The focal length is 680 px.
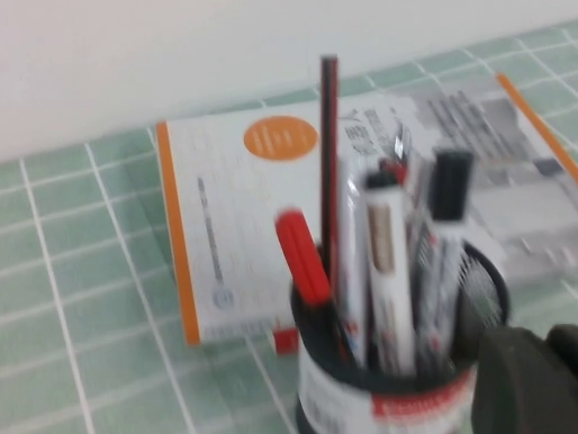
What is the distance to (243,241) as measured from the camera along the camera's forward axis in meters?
0.407

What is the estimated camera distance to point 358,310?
28.1 centimetres

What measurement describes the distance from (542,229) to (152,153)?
289 millimetres

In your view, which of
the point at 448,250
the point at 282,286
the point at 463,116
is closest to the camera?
the point at 448,250

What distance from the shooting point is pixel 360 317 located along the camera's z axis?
282 millimetres

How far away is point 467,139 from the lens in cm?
47.4

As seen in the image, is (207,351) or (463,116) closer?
(207,351)

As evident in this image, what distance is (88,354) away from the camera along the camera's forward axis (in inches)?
15.40

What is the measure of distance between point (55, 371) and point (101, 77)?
8.99 inches

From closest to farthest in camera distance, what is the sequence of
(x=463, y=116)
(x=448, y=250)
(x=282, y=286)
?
(x=448, y=250)
(x=282, y=286)
(x=463, y=116)

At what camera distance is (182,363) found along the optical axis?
386mm

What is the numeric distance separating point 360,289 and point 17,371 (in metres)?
0.218

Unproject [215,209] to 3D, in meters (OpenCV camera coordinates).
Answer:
(-0.046, -0.005, 0.427)

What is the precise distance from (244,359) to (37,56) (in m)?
0.260

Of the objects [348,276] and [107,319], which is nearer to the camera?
[348,276]

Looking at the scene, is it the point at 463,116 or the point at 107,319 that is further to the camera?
the point at 463,116

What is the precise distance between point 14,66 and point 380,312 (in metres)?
0.333

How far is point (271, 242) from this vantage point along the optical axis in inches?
16.01

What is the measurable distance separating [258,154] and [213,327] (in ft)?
0.475

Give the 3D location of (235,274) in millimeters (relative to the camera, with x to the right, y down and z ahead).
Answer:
(-31, 33, 390)

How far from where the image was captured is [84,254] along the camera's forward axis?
1.479ft

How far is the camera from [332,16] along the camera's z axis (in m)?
0.544

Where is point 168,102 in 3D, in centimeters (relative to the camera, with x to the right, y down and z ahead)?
(-9.6, -9.0, 53.9)
